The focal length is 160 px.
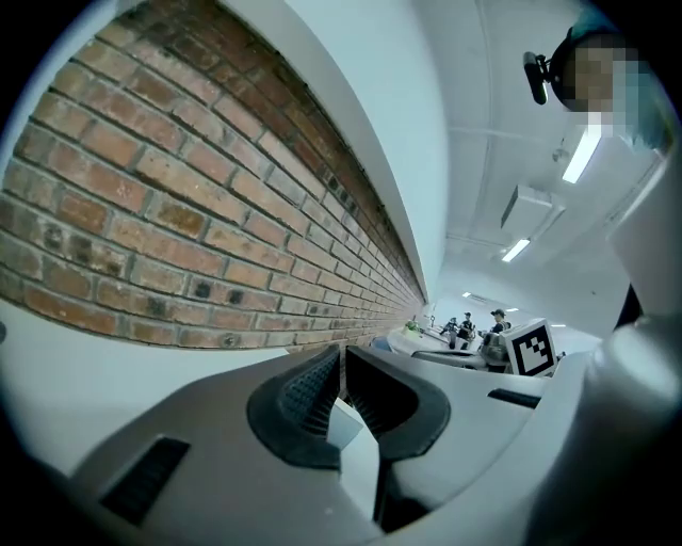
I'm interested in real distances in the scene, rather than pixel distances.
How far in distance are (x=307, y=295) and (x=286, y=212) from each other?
280 millimetres

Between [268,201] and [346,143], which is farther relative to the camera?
[346,143]

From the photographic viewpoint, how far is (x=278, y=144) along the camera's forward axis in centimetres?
31.5

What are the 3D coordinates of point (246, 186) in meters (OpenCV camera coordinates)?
(-0.205, -0.180, 0.296)

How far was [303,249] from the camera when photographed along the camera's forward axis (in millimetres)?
472

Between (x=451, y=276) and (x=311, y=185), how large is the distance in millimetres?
5280

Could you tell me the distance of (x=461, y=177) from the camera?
1.901m

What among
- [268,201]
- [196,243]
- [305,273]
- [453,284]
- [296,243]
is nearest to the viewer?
[196,243]

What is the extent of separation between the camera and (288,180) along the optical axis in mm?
369

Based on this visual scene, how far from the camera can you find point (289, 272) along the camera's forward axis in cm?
45.4

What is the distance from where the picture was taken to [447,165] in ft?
4.558

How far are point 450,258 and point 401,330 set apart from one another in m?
3.595

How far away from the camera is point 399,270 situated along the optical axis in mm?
1321

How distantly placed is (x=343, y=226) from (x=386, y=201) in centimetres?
24.0

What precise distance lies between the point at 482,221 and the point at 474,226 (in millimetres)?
249

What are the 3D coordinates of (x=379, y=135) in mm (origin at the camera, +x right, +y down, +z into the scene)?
(105, -367, 363)

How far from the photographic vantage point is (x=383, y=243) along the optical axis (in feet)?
2.992

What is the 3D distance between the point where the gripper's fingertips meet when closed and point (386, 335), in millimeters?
1688

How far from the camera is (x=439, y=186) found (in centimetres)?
123.6

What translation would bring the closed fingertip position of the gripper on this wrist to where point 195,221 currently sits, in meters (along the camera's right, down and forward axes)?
(-0.285, -0.145, 0.128)

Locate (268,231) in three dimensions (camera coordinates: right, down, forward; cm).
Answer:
(-18.0, -9.2, 36.9)

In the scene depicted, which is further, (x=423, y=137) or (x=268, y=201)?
(x=423, y=137)

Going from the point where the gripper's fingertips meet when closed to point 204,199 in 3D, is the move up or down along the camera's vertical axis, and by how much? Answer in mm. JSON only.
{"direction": "up", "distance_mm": 186}

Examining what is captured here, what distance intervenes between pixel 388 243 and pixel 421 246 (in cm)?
32.1

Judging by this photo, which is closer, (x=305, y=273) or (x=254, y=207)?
(x=254, y=207)

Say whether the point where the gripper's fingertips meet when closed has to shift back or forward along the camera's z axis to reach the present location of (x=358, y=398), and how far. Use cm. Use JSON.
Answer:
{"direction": "back", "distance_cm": 2.1}

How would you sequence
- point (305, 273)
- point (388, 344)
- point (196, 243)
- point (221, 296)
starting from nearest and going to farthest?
1. point (196, 243)
2. point (221, 296)
3. point (305, 273)
4. point (388, 344)
